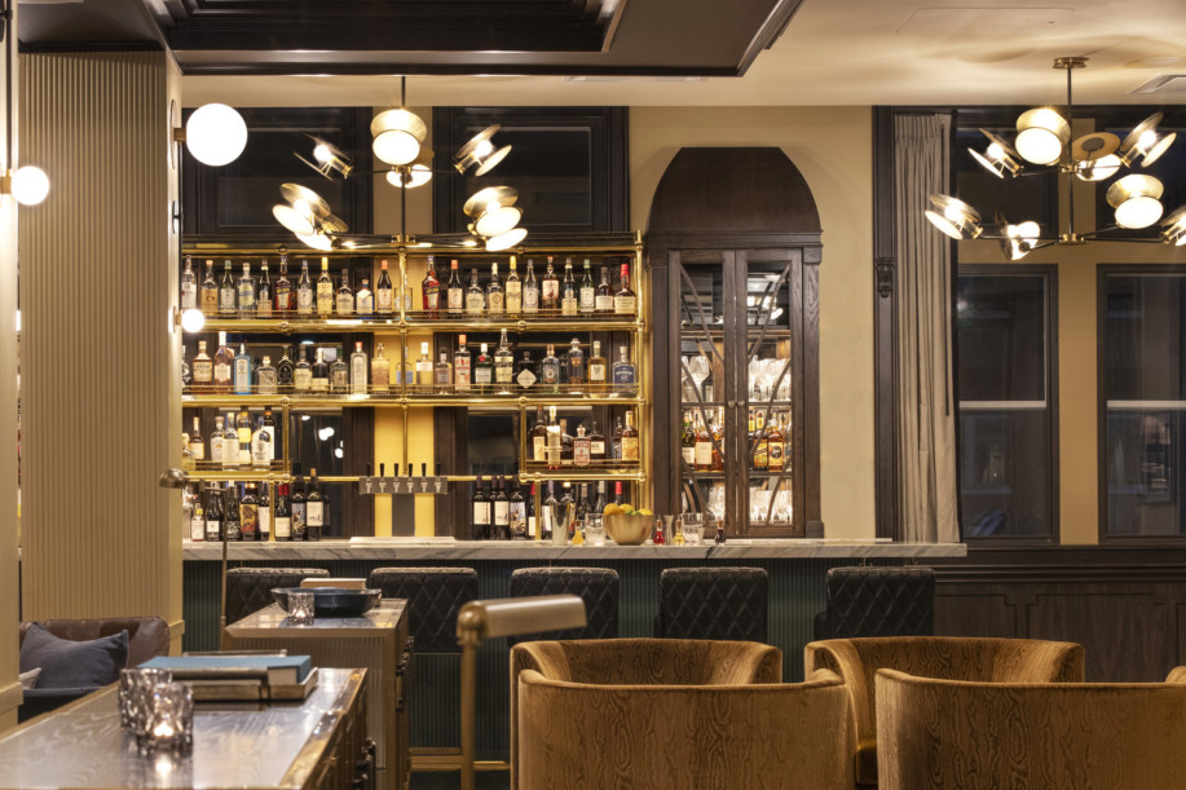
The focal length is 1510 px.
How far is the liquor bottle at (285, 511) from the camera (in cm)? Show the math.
Edges: (284, 483), (282, 541)
True size ≈ 33.0 cm
Apparent size = √((284 - 282)² + (541 - 483)²) = 58 px
Distance from the camera = focal length × true size / apparent size = 1510 × 33.0 / 58 = 859.1 cm
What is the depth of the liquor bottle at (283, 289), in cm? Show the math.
Edges: (284, 253), (284, 317)
True size ≈ 36.5 cm
Apparent size = 317 - 253 = 64 px
Distance from the camera = focal length × true size / apparent size = 1510 × 36.5 / 64 = 861.2 cm
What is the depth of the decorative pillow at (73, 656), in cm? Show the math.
Edges: (19, 654), (125, 664)
True size ≈ 33.6 cm
Apparent size = √((125 - 19)² + (664 - 654)²) = 106 px
Distance from the camera = focal length × true size / apparent size = 1510 × 33.6 / 106 = 478.6 cm
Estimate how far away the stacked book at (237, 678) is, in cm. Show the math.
Edges: (137, 666), (312, 661)
True size ≈ 30.9 cm
Apparent size = √((312 - 137)² + (666 - 661)²) = 175 px
Distance from the camera = focal length × true size / apparent size = 1510 × 30.9 / 175 = 266.6 cm
